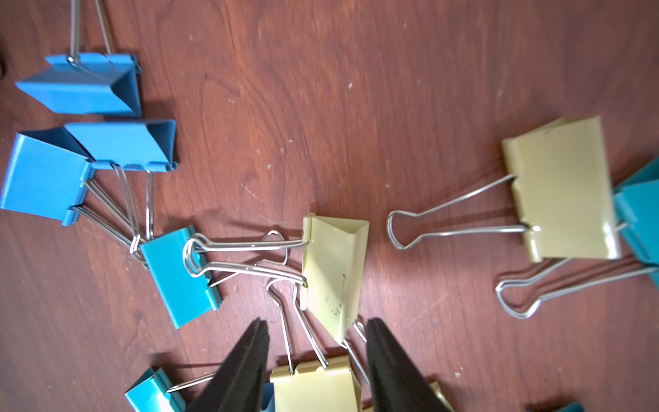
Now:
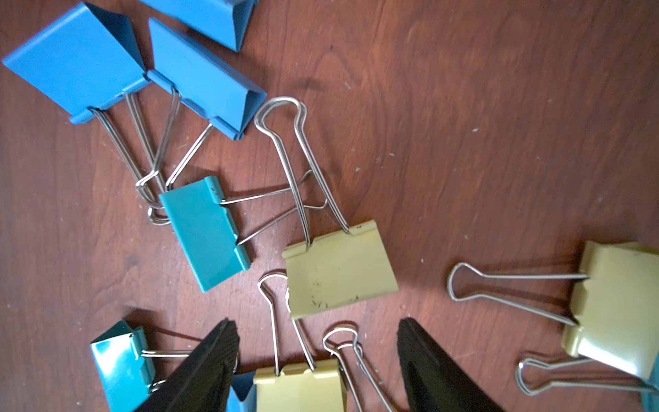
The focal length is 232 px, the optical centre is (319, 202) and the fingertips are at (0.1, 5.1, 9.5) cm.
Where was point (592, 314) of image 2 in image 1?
[535, 212]
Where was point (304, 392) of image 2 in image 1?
[319, 388]
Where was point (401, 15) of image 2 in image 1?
[246, 22]
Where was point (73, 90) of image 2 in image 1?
[49, 199]
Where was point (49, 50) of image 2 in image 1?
[21, 181]
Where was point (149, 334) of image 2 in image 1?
[171, 372]
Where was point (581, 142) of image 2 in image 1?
[454, 48]
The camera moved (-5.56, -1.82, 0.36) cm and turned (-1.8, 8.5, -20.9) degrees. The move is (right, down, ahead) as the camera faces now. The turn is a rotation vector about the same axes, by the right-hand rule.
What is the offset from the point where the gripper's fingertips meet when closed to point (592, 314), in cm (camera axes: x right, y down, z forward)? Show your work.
Same point in image 1: (535, 212)
Lens distortion: small
Corrected for the turn = (535, 212) rotated by (1.8, -8.5, 20.9) degrees = (464, 266)
Shift in x = 464 - 592 = -128 px
Pixels from centre = 464 - 319 = 145 px
Depth = (focal length * move right - pixels from centre * move ahead) / shift = (232 * (-5.56) - 145 * 0.36) / (-128) = (-1289.92 - 52.2) / (-128) = -1342.12 / (-128) = 10.5 cm
Right of the camera ~ 12.5 cm
Down from the camera ~ 4.8 cm
From the fingertips = (right, down, depth) - fingertips = (12.5, 4.8, 10.5) - (0.1, 5.1, 9.5) = (12.4, -0.3, 1.0) cm
Between the fingers? no
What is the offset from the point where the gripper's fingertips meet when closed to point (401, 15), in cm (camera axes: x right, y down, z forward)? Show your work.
Same point in image 1: (246, 22)
Lens distortion: small
Corrected for the turn = (246, 22) rotated by (1.8, -8.5, 20.9) degrees = (281, -19)
Shift in x = 281 - 401 = -120 px
Pixels from centre = 281 - 319 = -38 px
Depth = (focal length * move right - pixels from centre * move ahead) / shift = (232 * (-5.56) - (-38) * 0.36) / (-120) = (-1289.92 - (-13.68)) / (-120) = -1276.24 / (-120) = 10.6 cm
Right of the camera ~ 3.8 cm
Down from the camera ~ -8.0 cm
From the fingertips = (right, down, depth) - fingertips = (3.8, -8.0, 10.6) - (0.1, 5.1, 9.5) = (3.7, -13.1, 1.1) cm
Between the fingers? no
